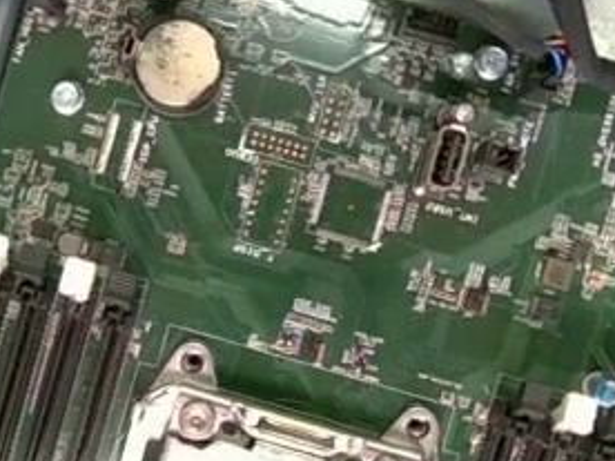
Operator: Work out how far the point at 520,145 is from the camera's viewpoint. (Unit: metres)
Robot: Close to 0.22 m.
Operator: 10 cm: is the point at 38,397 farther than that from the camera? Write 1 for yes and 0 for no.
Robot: 1
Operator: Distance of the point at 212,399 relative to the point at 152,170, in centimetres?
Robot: Straight line: 6 cm.
